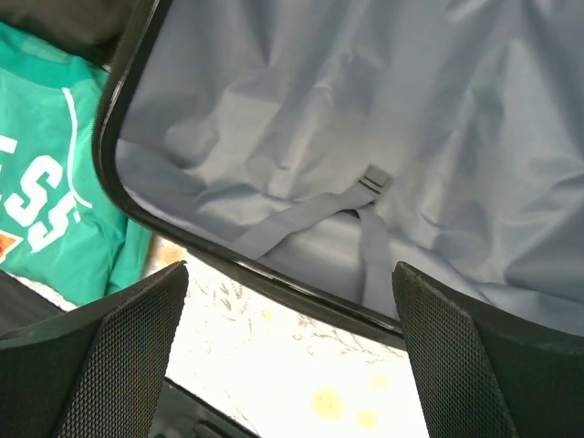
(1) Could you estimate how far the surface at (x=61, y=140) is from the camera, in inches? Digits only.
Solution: 15.7
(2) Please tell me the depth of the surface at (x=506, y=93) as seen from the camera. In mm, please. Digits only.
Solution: 325
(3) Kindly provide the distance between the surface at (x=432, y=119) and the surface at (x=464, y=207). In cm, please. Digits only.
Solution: 8.7
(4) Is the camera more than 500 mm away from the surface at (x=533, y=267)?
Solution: Nope
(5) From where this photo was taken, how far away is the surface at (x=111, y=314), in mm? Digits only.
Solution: 90
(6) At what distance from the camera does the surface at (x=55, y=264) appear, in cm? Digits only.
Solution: 37.0
